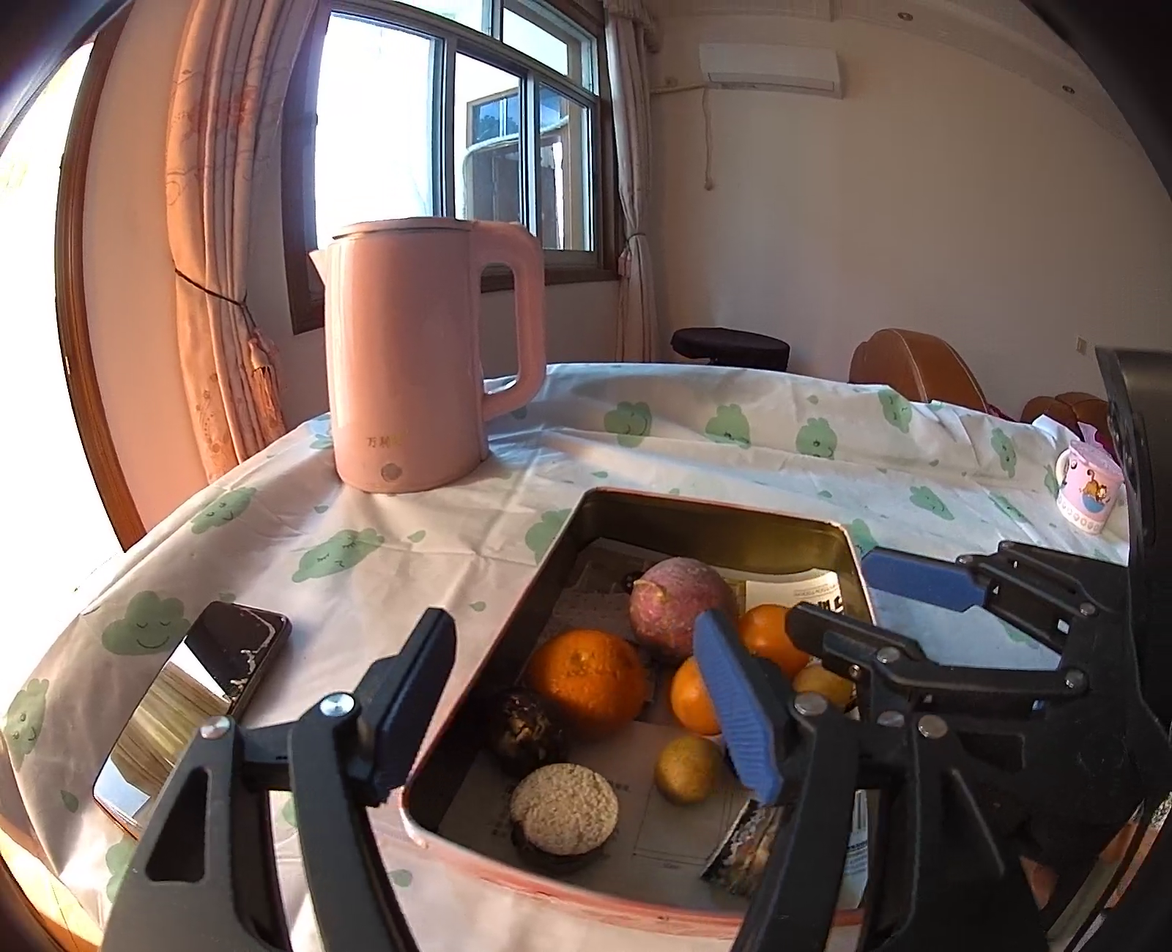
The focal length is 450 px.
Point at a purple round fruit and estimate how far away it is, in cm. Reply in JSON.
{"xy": [682, 608], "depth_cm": 17.2}
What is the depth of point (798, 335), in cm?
215.8
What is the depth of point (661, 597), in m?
0.17
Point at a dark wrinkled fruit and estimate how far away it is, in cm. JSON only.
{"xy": [526, 722], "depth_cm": 13.3}
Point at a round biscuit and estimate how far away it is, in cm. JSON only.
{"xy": [565, 810], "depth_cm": 11.1}
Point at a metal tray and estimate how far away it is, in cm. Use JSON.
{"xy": [704, 517], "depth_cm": 24.0}
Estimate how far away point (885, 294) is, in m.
1.79
